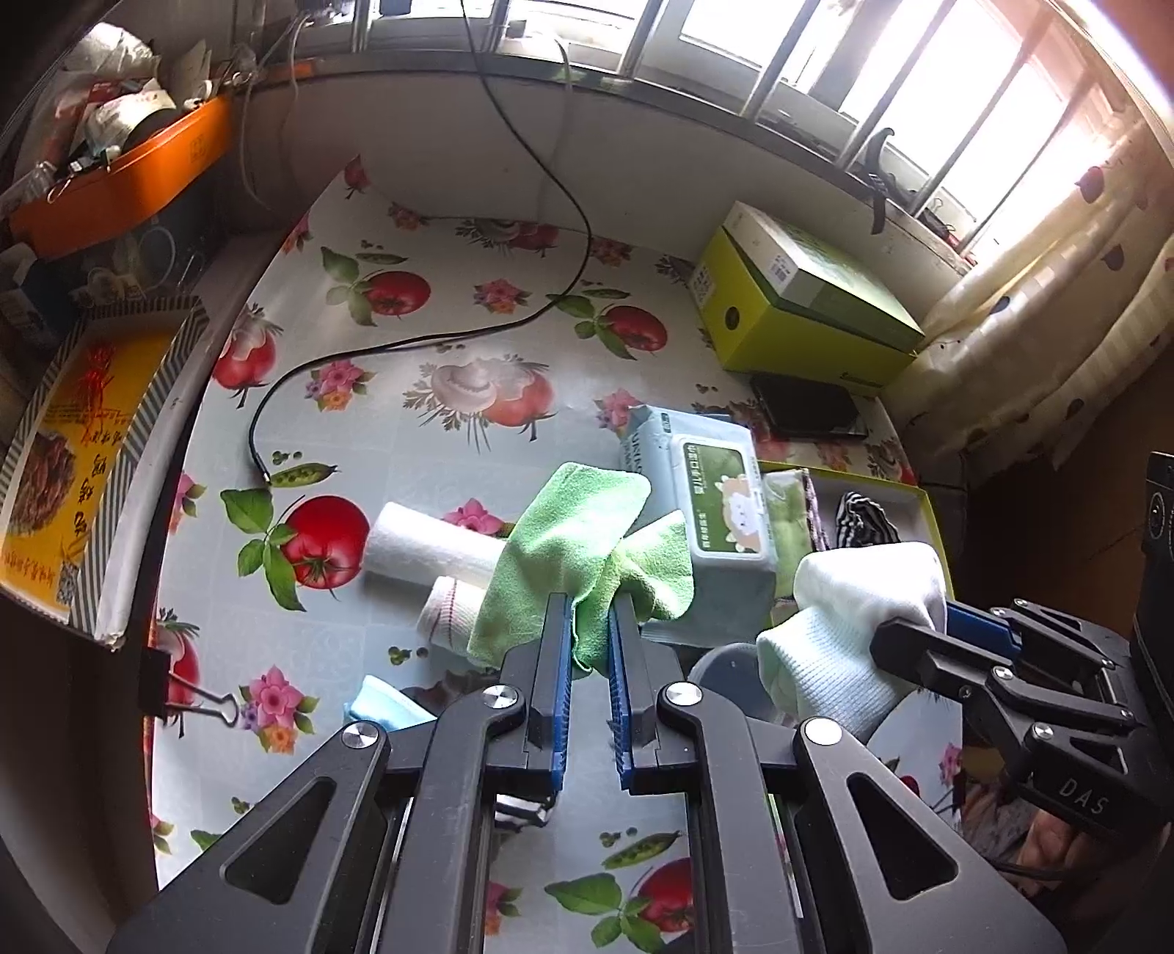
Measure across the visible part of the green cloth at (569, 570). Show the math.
Actual span ≈ 5.7 cm
Opposite edges: (505, 548), (684, 610)
Apparent span = √((684 - 505)² + (610 - 548)²) = 189 px
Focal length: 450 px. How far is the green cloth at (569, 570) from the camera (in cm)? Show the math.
Distance from the camera = focal length · actual span / apparent span = 450 · 5.7 / 189 = 13.6 cm
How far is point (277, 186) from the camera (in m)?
0.34
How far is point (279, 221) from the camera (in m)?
0.38
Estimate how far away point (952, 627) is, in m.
0.12
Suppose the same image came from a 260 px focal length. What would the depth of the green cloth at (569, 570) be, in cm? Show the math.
Distance from the camera = focal length · actual span / apparent span = 260 · 5.7 / 189 = 7.8 cm
